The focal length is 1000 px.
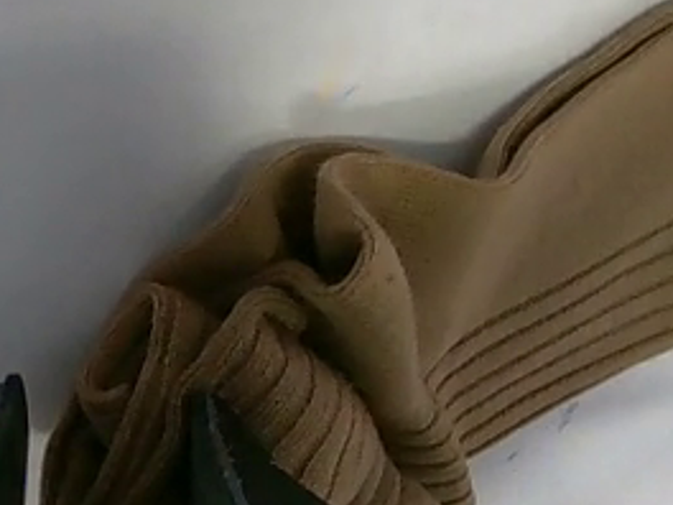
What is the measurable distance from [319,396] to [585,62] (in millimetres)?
76

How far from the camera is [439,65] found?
16.9 centimetres

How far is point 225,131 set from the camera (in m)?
0.152

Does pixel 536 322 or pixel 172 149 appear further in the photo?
pixel 536 322

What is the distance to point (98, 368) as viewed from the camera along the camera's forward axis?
0.149 m

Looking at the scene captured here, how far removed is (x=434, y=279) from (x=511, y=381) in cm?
4.1

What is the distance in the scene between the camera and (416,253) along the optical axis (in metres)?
0.173

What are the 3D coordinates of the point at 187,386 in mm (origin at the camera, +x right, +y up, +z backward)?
(-22, -20, -145)

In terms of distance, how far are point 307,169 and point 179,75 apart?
2.7 centimetres

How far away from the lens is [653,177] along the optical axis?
0.657 feet

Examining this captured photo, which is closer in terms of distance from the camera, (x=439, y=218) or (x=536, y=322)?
(x=439, y=218)

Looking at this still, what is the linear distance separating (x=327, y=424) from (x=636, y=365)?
111 mm

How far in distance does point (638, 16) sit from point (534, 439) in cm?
9.8

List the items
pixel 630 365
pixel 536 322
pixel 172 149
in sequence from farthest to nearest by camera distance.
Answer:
pixel 630 365
pixel 536 322
pixel 172 149

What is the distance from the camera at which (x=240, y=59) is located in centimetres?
14.7

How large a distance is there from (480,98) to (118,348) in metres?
0.075

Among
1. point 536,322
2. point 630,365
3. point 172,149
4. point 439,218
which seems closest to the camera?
point 172,149

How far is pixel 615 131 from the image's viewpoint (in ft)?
0.624

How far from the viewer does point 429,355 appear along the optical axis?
0.611 ft

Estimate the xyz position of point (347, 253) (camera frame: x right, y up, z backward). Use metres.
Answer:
(0.001, 0.000, -0.159)

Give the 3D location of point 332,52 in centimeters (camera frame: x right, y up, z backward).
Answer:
(-0.1, 3.0, -15.6)

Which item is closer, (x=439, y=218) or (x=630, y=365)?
(x=439, y=218)

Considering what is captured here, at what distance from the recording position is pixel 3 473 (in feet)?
0.371
